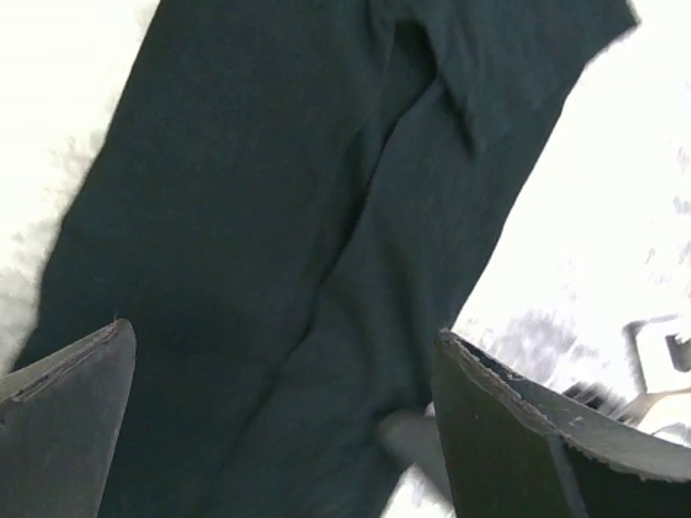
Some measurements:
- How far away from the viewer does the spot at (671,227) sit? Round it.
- About 52cm.
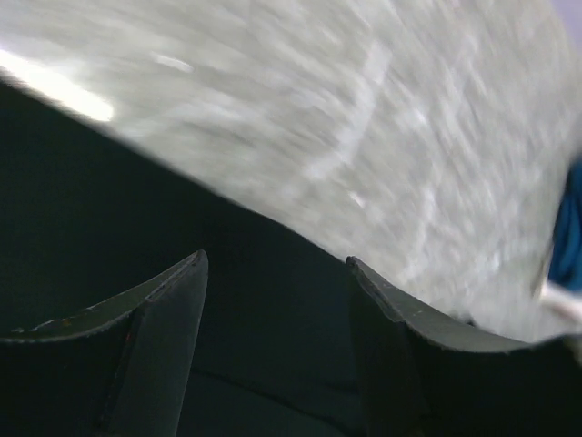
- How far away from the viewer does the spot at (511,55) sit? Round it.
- About 37cm.
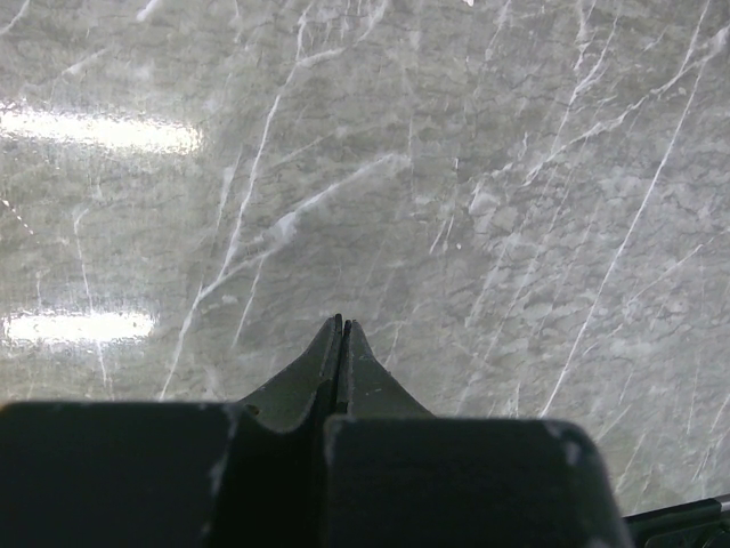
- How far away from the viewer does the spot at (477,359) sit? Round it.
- About 34cm.
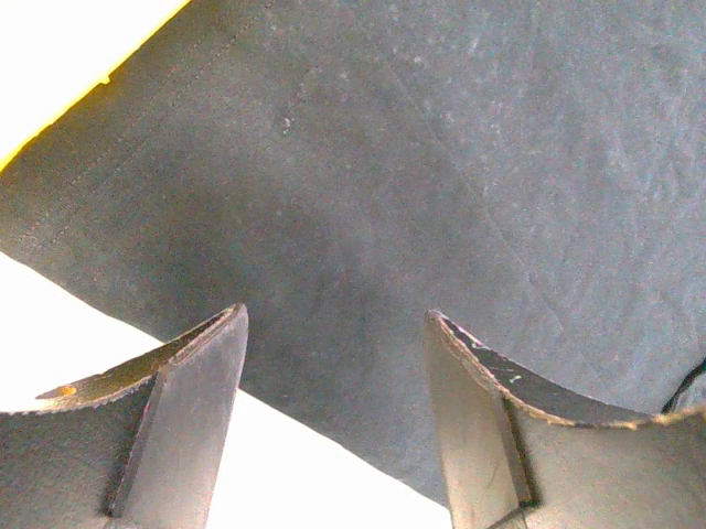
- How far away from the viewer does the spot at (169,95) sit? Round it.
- About 14cm.
